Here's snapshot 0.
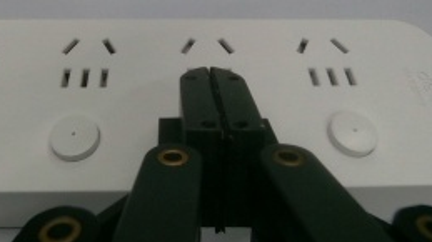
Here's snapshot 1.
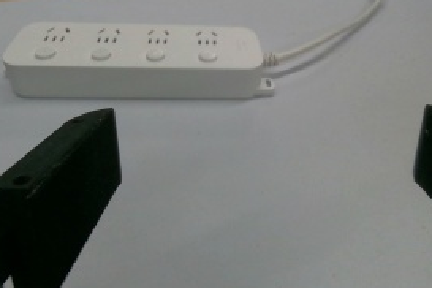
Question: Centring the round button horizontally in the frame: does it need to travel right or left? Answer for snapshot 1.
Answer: right

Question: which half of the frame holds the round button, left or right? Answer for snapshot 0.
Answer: right

